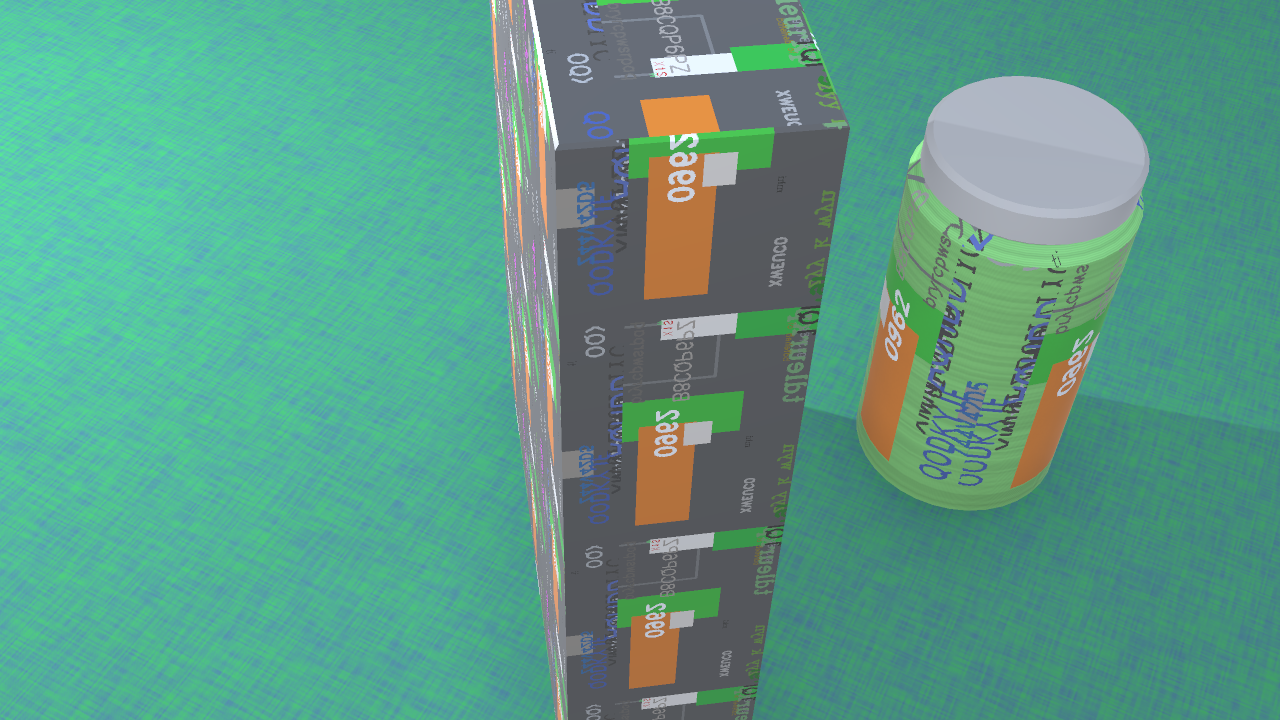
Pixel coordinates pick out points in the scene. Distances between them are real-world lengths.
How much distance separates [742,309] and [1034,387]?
0.234m

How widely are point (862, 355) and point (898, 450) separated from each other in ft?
0.251

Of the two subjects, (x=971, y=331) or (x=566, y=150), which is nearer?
(x=566, y=150)

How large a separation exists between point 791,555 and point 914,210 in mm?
141

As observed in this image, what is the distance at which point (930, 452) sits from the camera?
534 millimetres

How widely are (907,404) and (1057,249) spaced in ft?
0.302

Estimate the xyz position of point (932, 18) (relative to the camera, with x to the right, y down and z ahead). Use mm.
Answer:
(156, -182, 780)

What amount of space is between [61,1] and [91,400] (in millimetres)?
289

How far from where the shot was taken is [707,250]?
0.286 meters

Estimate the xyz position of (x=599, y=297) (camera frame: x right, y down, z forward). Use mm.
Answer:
(-8, -12, 291)

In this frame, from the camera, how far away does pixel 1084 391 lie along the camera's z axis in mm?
602

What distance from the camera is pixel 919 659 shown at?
51.5 cm

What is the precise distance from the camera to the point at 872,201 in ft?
2.228

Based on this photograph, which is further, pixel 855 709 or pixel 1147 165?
pixel 855 709

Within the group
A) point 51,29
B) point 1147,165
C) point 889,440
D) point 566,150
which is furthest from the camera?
point 51,29

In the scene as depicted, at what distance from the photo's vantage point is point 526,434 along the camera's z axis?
508mm

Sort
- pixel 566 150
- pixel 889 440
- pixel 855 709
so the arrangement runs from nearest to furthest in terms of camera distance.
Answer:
pixel 566 150
pixel 855 709
pixel 889 440

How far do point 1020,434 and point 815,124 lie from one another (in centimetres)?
28.3

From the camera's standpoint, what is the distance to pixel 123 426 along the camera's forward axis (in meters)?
0.577

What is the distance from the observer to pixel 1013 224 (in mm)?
452

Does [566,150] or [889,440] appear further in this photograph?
[889,440]

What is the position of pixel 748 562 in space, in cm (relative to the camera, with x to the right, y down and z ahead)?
(2.7, 5.1, 36.8)

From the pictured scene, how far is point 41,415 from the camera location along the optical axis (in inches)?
22.83
